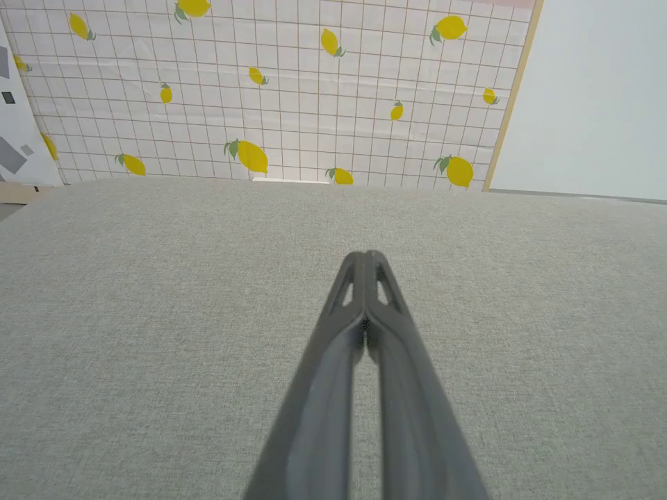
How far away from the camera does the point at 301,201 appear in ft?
1.377

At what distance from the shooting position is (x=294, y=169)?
3.245ft

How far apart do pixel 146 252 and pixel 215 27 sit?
70.8 centimetres

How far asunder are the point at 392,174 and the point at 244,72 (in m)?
0.475

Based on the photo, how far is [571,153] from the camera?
1.079 m

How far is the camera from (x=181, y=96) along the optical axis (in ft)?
2.903

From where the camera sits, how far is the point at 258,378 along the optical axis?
8.82 inches

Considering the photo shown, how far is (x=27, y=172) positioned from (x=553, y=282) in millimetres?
1374

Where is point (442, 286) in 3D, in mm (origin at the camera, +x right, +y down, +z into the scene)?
(95, 31, 289)

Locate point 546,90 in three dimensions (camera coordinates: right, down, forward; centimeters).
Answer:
(65.2, -48.9, 97.2)

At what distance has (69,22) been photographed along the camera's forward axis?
791 millimetres

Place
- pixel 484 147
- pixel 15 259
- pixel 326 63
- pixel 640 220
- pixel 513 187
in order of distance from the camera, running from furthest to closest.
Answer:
pixel 513 187 > pixel 484 147 > pixel 326 63 > pixel 640 220 > pixel 15 259

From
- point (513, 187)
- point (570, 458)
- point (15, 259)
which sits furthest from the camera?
point (513, 187)

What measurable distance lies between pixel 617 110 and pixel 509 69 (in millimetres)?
500

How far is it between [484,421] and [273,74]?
0.876m

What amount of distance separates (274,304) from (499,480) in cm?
18.4

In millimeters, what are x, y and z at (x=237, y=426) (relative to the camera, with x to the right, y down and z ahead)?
(-55, 102, 202)

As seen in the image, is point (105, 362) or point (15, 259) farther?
point (15, 259)

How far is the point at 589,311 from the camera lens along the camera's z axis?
26.9 centimetres

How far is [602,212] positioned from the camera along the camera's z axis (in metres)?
0.429

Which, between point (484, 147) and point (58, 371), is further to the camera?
point (484, 147)

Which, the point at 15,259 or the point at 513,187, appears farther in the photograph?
the point at 513,187

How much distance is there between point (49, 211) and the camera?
0.399m
